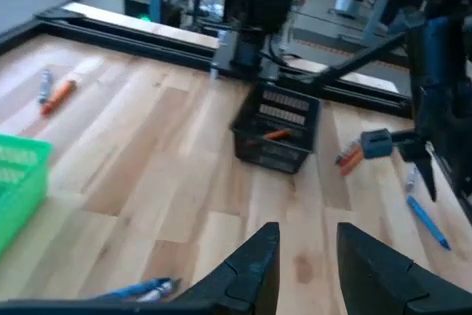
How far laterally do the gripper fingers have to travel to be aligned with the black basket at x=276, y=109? The arm's lateral step to align the jaws with the black basket at x=276, y=109 is 21mm to the left.
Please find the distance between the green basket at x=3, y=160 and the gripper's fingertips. The green basket at x=3, y=160 sits 340mm from the gripper's fingertips.
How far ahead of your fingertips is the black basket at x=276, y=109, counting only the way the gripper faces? The axial distance from the jaws to the black basket at x=276, y=109 is 444mm.
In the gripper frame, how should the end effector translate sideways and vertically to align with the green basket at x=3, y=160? To line the gripper up with the green basket at x=3, y=160 in its own frame, it should move 276mm to the left and 29mm down.
